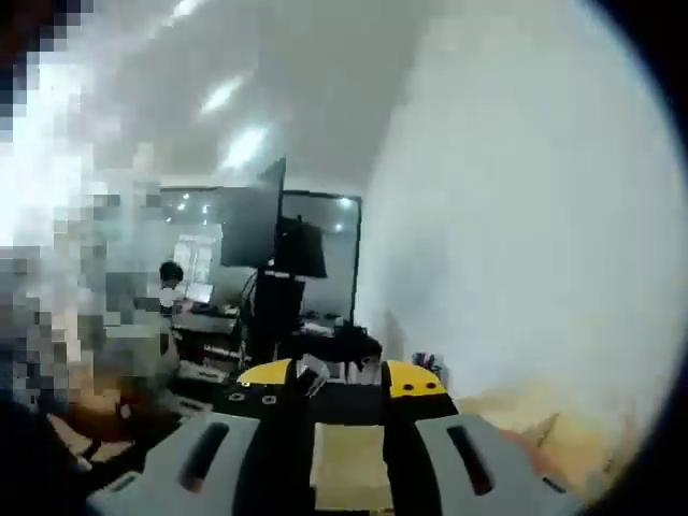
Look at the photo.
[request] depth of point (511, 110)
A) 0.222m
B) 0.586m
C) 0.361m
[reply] C
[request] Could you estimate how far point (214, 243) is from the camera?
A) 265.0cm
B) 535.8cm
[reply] A
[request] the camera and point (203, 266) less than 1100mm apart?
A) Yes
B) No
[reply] B
